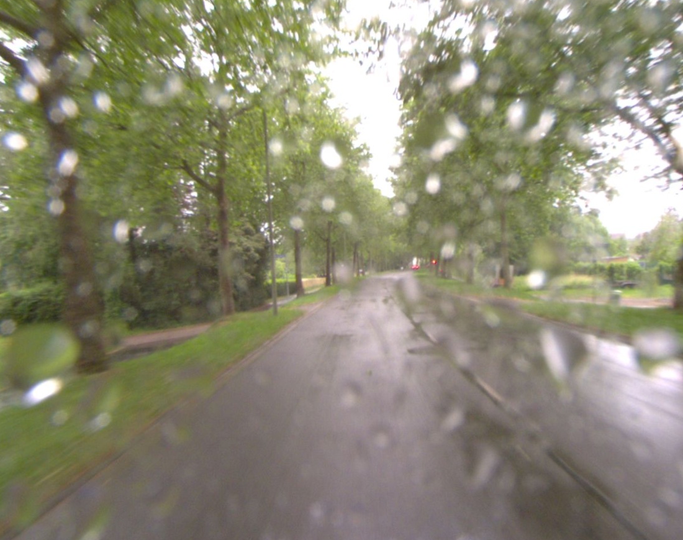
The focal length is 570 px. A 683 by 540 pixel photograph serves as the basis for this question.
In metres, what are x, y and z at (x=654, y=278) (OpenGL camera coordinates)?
(29.63, -0.83, -52.51)

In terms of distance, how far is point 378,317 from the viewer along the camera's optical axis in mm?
20726

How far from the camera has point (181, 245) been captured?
1242 inches

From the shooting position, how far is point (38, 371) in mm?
18007

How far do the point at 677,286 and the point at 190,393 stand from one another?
14.4 meters

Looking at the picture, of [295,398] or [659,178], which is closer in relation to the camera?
[295,398]

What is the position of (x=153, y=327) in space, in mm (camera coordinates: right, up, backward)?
(-10271, -3161, -31380)

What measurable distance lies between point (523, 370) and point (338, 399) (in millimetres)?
3516

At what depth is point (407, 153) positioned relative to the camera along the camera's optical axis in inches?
1360

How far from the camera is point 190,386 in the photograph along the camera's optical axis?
834cm

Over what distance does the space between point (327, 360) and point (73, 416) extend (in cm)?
514

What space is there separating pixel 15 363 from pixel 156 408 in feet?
48.0

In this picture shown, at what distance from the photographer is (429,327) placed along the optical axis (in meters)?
16.6

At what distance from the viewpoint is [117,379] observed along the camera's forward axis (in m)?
9.01

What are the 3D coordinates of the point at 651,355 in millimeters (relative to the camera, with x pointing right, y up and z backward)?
(5777, -1591, -10321)

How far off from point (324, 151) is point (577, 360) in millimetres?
31207

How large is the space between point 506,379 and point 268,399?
3689mm

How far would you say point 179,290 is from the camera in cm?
3223

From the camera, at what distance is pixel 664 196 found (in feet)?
66.4

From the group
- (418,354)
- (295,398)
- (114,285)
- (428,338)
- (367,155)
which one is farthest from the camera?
(367,155)

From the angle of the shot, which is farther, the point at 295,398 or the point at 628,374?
the point at 628,374

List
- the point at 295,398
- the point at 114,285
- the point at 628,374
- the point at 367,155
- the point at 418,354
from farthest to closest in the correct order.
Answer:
the point at 367,155, the point at 114,285, the point at 418,354, the point at 628,374, the point at 295,398

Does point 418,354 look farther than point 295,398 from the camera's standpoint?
Yes
